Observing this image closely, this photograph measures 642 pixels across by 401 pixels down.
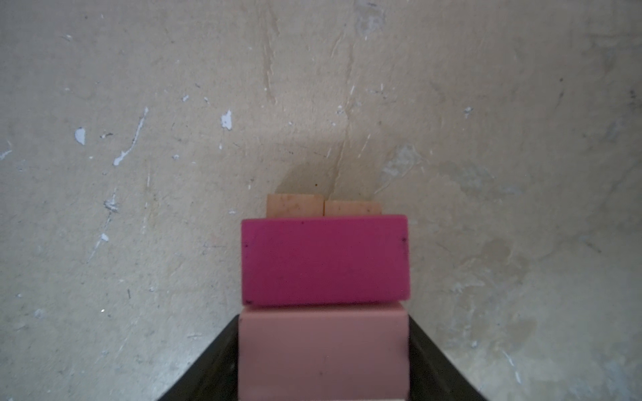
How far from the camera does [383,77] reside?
0.11 meters

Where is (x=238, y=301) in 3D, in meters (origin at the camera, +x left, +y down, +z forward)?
(0.039, 0.046, 0.109)

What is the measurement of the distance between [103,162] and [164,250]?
50mm

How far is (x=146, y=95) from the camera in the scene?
111 millimetres

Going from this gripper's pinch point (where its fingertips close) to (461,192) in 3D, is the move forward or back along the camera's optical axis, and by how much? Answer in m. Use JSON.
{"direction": "forward", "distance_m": 0.018}

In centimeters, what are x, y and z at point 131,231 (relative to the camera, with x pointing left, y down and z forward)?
(9.1, 1.5, 10.9)

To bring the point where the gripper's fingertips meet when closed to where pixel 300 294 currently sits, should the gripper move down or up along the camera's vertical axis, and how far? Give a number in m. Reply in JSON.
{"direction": "up", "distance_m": 0.019}

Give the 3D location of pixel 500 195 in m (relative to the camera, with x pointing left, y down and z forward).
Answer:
(-0.090, -0.002, 0.112)

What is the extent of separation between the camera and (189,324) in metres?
0.11

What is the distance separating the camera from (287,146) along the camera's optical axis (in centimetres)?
11.1

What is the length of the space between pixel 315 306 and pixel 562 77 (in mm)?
161

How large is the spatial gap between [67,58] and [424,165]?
18.3 centimetres

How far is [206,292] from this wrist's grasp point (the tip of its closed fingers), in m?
0.06

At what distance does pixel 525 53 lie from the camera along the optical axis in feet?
0.38

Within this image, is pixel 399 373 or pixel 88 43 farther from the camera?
pixel 88 43

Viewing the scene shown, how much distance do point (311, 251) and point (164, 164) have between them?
0.281 ft

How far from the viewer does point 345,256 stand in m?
0.08

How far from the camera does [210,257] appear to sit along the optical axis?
0.11 meters

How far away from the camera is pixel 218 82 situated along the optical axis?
0.11m

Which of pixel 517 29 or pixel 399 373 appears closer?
pixel 399 373

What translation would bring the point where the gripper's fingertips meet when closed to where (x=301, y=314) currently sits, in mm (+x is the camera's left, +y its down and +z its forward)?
(6, -13, -16)

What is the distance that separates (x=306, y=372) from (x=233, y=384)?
0.084ft

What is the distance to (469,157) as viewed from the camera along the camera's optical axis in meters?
0.11

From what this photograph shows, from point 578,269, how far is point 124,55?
24.6cm
